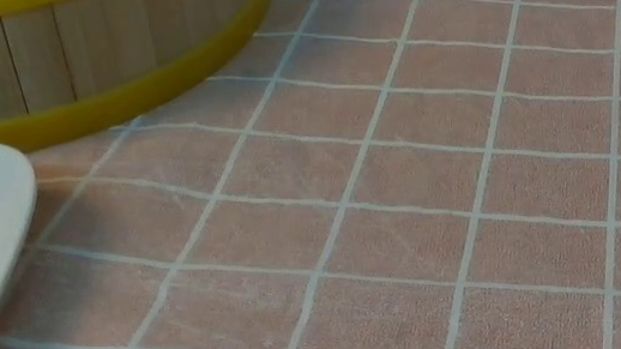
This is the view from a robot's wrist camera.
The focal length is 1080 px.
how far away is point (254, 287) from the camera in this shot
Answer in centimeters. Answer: Around 36.1 centimeters.
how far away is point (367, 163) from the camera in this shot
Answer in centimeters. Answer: Around 41.0 centimeters.
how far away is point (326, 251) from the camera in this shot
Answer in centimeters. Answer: Around 37.2 centimeters.
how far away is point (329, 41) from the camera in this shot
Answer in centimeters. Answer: Around 48.8 centimeters.
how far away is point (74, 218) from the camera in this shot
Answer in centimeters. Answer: Around 39.9 centimeters.
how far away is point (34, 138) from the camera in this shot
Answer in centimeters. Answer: Around 43.4 centimeters.
